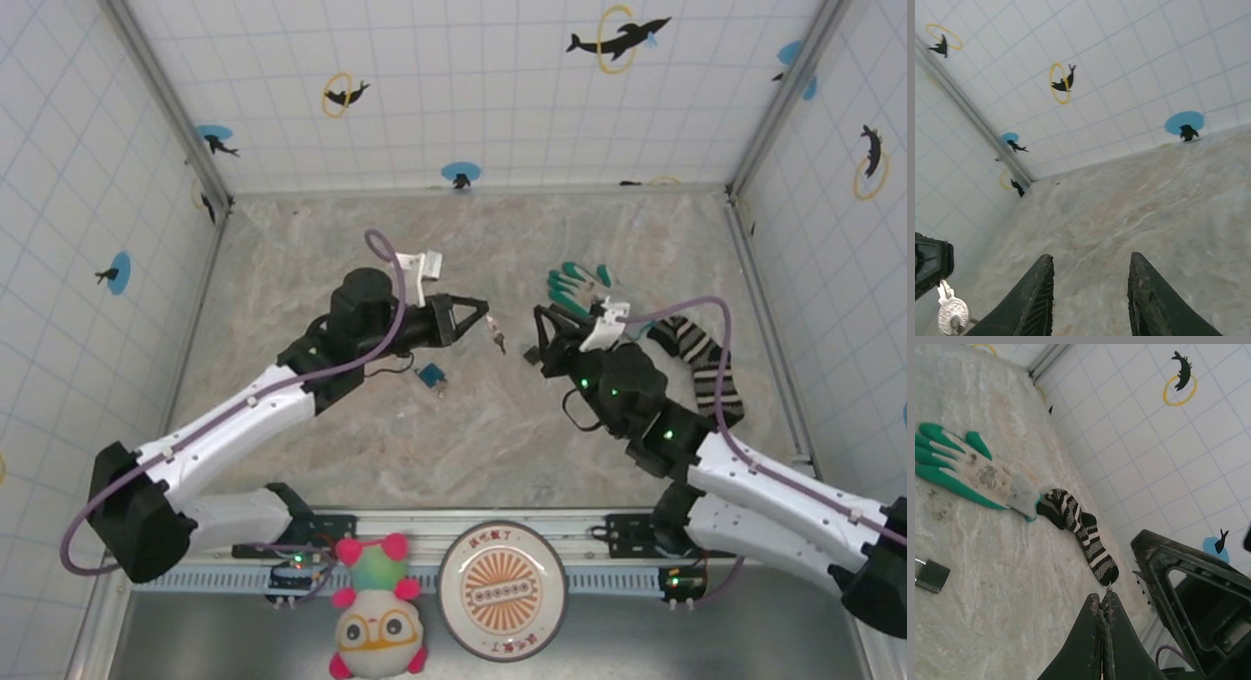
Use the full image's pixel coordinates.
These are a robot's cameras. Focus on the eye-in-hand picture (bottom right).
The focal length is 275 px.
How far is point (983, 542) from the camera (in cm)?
39.8
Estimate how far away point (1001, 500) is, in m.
0.444
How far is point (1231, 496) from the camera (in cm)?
62.3
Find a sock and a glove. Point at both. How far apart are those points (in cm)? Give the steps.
Sock: at (1081, 529), depth ≈ 56.0 cm
Glove: at (959, 470), depth ≈ 39.8 cm
Offset in the image plane ≈ 19.3 cm
Depth offset = 56.0 − 39.8 = 16.2 cm
Straight-line distance = √(offset in the image plane² + depth offset²) = √(19.3² + 16.2²) = 25.2 cm
